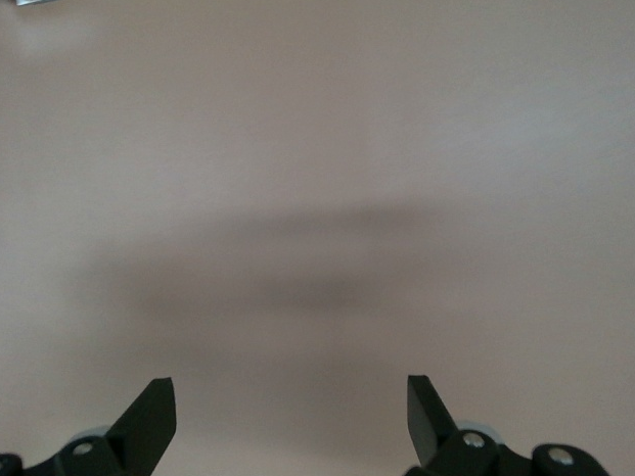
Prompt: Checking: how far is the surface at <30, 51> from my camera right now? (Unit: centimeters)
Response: about 59.0 cm

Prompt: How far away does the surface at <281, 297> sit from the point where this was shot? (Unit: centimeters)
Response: about 52.0 cm

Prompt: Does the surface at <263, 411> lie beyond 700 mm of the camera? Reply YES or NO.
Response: NO

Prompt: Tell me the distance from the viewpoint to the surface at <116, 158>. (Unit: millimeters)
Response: about 571 mm

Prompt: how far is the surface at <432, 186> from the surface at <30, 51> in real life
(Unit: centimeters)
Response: about 62.0 cm

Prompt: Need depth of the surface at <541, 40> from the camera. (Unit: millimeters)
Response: about 386 mm

